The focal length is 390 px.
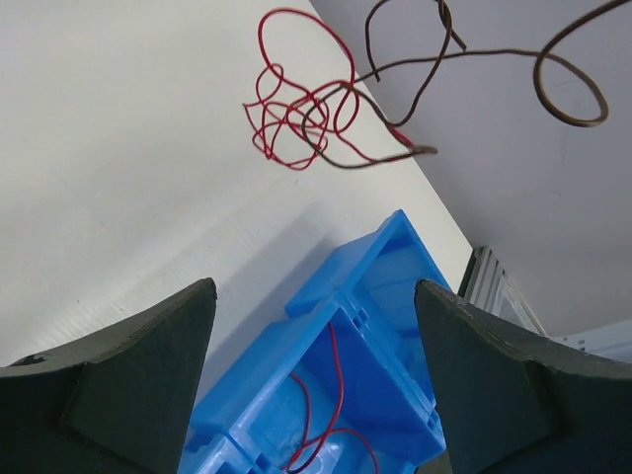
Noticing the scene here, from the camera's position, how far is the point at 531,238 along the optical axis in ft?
2.542

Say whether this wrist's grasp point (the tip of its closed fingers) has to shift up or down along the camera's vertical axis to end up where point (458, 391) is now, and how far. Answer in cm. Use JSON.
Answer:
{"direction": "down", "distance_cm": 2.4}

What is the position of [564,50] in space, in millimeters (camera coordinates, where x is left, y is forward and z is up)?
(-363, 566, 284)

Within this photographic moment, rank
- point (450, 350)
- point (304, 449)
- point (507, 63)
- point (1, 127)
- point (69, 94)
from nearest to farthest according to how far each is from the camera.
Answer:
point (450, 350), point (1, 127), point (69, 94), point (304, 449), point (507, 63)

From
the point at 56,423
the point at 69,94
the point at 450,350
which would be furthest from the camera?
the point at 69,94

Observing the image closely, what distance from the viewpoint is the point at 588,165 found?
643mm

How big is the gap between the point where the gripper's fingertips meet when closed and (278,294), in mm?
297

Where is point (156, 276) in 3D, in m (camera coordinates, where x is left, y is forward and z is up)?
(0.149, 0.355, -0.031)

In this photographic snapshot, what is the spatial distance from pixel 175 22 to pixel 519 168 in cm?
60.2

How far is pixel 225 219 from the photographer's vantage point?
42.0 centimetres

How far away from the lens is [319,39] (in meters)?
0.630

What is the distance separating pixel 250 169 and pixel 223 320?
18.1 cm

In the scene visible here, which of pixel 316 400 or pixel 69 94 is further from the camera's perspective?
pixel 316 400

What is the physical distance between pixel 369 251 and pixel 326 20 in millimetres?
512

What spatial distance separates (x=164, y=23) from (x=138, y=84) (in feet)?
0.319

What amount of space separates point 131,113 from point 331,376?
341 millimetres

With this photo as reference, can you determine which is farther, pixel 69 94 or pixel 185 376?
pixel 69 94

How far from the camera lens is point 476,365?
0.094 metres

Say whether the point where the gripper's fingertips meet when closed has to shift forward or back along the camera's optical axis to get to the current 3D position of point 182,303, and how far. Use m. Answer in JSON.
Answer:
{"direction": "back", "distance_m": 0.034}

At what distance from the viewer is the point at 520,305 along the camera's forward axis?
86.2 centimetres

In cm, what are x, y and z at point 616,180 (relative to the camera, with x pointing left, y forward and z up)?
(-49.4, 63.5, 10.4)

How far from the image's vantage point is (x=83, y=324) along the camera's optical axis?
1.006 feet

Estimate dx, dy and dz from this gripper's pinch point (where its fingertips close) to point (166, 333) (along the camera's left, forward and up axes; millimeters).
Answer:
(39, -47, -7)

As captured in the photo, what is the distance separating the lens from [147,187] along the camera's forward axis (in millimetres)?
372

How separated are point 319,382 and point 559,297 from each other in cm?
64.9

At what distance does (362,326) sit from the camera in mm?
356

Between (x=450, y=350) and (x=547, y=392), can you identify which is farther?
(x=450, y=350)
